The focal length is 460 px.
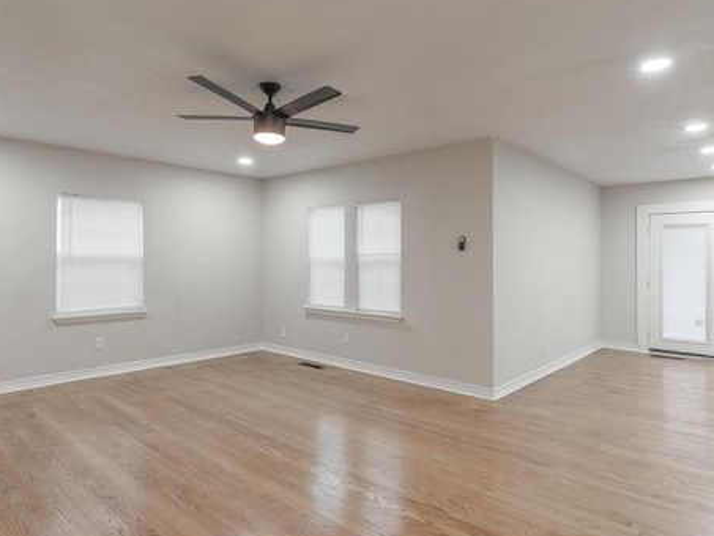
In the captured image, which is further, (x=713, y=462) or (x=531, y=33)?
(x=713, y=462)

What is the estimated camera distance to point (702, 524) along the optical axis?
2.44 m

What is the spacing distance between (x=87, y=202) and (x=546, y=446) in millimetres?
5484

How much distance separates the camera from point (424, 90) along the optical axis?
3350 millimetres

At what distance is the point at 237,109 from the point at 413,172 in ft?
7.28

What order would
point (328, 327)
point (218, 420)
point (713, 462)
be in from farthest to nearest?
point (328, 327) > point (218, 420) > point (713, 462)

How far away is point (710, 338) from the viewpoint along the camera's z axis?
649 centimetres

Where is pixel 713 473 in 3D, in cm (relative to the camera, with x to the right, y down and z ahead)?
(235, 135, 300)

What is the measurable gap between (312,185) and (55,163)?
9.93 feet

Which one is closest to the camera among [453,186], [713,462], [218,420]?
[713,462]

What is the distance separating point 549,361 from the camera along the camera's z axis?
574 centimetres

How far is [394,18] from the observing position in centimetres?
234

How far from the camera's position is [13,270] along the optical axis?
5.02 meters

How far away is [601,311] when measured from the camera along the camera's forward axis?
7.47 m

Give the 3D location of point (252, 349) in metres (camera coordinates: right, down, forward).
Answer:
(-1.58, 1.23, 7.16)

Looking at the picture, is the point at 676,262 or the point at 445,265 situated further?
the point at 676,262

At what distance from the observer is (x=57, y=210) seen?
5.29 metres

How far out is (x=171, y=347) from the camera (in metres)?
6.27

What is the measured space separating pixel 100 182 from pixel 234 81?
3.23 meters

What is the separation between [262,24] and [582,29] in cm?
171

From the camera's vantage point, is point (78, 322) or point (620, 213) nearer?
point (78, 322)

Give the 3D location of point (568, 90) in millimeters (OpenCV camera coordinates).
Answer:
(1542, -1295, 3265)

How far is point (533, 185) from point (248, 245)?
419cm
